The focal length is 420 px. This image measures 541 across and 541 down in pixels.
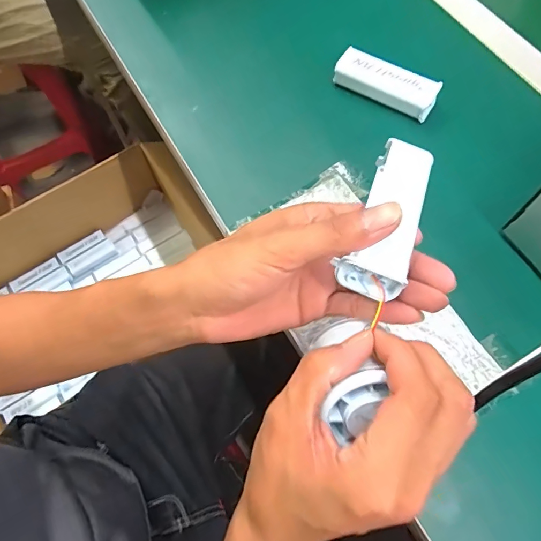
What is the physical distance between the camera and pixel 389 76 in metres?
0.412

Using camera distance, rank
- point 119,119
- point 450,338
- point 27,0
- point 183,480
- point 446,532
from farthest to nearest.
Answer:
point 119,119 → point 27,0 → point 183,480 → point 450,338 → point 446,532

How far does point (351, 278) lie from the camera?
0.241 meters

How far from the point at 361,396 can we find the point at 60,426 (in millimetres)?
421

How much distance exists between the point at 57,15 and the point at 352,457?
972mm

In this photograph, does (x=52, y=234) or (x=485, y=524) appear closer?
(x=485, y=524)

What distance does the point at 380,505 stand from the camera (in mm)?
180

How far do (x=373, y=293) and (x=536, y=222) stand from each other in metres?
0.190

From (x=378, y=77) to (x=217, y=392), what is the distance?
41.5cm

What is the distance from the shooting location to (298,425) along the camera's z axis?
21.1cm

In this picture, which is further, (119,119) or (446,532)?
(119,119)

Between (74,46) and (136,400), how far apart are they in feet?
2.465

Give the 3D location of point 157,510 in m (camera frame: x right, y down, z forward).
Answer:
(-0.120, 0.254, 0.448)

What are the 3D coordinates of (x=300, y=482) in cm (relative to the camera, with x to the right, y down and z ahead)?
(1.4, 10.0, 20.1)

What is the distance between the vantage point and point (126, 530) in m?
0.402

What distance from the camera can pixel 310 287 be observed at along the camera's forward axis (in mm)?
268

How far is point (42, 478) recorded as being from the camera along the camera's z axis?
35.8 cm

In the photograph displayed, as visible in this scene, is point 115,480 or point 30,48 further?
point 30,48

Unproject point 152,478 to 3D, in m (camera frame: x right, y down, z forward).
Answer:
(-0.136, 0.239, 0.487)

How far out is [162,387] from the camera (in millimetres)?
558

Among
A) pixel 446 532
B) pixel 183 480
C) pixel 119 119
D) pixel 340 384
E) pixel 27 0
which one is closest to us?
pixel 340 384

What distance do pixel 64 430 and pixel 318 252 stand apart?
428 mm

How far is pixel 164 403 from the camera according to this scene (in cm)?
54.6
